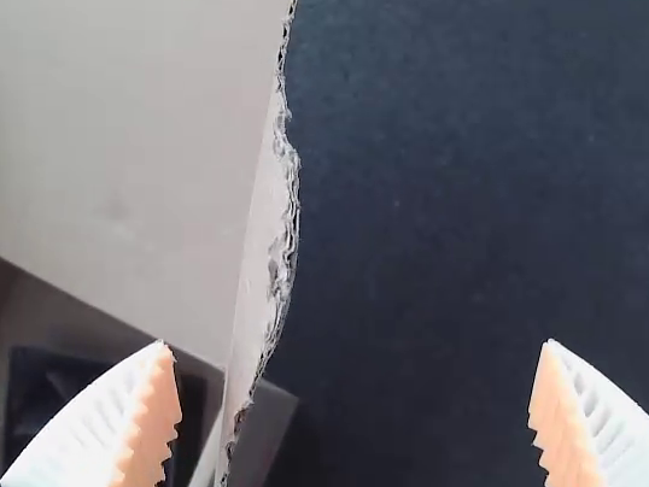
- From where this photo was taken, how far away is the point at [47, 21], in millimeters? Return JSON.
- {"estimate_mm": 184}
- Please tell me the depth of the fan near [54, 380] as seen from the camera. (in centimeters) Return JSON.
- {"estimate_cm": 27.6}
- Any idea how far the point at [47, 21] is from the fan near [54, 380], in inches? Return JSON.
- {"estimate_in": 6.5}
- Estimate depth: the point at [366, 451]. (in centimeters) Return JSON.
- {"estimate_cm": 27.5}
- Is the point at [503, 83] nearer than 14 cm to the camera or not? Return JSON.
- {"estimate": false}
